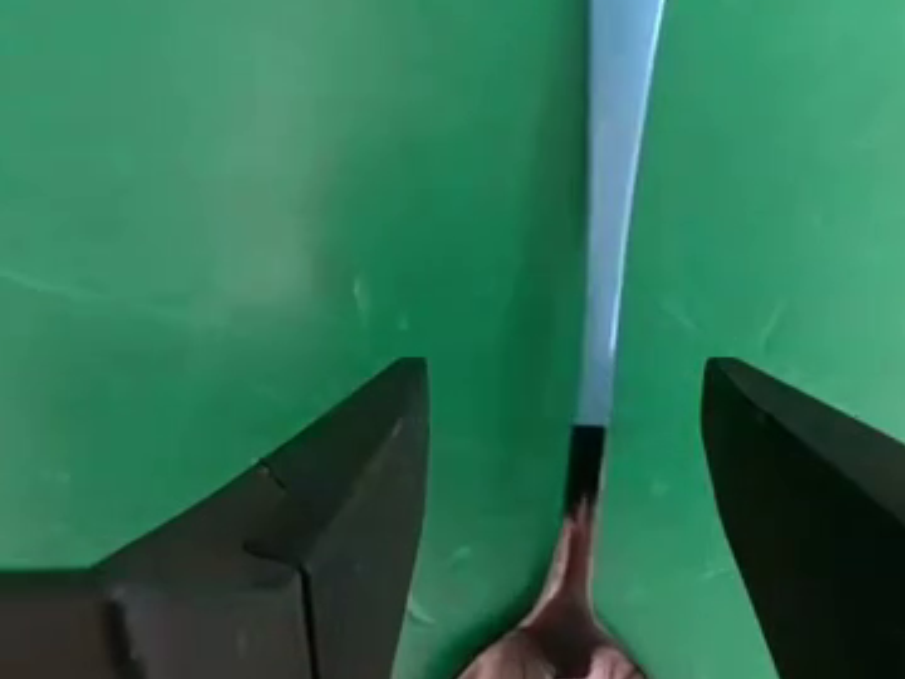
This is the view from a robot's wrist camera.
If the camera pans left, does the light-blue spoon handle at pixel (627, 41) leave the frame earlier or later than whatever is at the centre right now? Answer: earlier
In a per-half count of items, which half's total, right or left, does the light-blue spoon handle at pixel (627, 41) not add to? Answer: left
